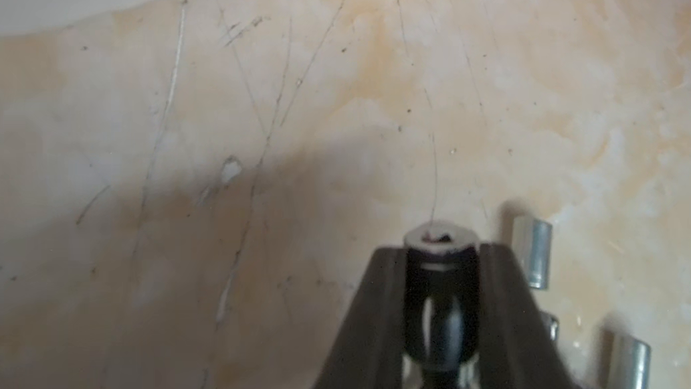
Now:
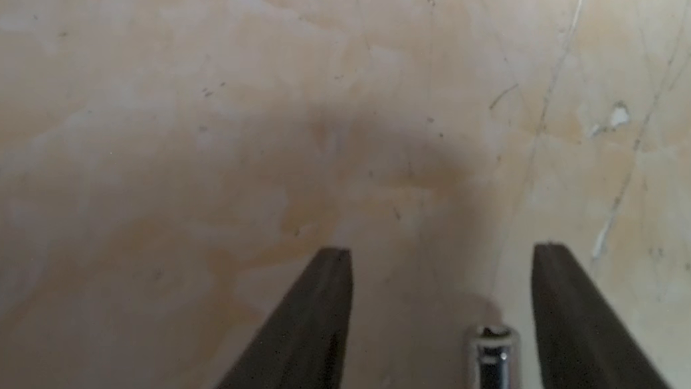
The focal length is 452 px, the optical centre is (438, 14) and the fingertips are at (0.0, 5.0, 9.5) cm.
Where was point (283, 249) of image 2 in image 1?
out of view
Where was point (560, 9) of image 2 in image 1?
[153, 90]
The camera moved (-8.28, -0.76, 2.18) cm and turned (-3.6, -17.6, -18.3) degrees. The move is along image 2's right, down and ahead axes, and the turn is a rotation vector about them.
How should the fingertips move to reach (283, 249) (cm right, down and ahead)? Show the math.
Same point in image 1: out of view, so can't triangulate
Depth by eye: about 11.4 cm
Right of the camera: about -3.9 cm
Down from the camera: about 5.6 cm
Offset = (right, down, depth) - fingertips = (-3.9, 5.6, 11.4) - (0.0, 5.0, 9.5) = (-3.9, 0.6, 1.9) cm
Between the fingers? maybe
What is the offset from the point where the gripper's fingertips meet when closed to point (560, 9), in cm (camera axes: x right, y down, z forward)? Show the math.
Same point in image 1: (153, 90)
Lens distortion: small
With the camera's turn undone = (153, 90) rotated by (3.6, 17.6, 18.3) degrees = (315, -7)
Disparity in x = 315 - 560 = -245 px
Pixels from centre = 315 - 438 = -123 px
Depth = (focal length * move right - pixels from centre * move ahead) / disparity = (452 * (-8.28) - (-123) * 2.18) / (-245) = (-3742.56 - (-268.14)) / (-245) = -3474.42 / (-245) = 14.2 cm
Right of the camera = (x - centre x) * depth / focal length = (560 - 438) * 14.2 / 452 = 3.8 cm
Down from the camera = (y - centre y) * depth / focal length = (9 - 14) * 14.2 / 452 = -0.2 cm
Offset = (right, down, depth) - fingertips = (3.8, -0.2, 14.2) - (0.0, 5.0, 9.5) = (3.8, -5.2, 4.7) cm
Between the fingers? no
